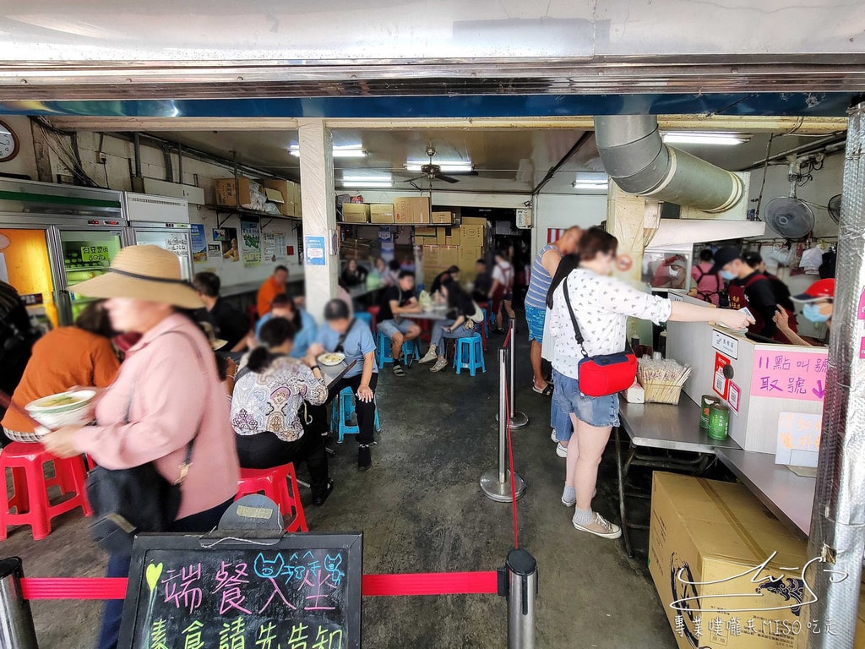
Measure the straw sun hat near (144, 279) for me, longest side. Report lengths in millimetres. close to 326 mm
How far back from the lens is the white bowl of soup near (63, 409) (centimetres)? It's about 149.5 cm away.
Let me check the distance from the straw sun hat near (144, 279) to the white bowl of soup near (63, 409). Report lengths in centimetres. About 54.3 cm, straight-line.
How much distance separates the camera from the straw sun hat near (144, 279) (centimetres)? It's about 133.1 cm away.
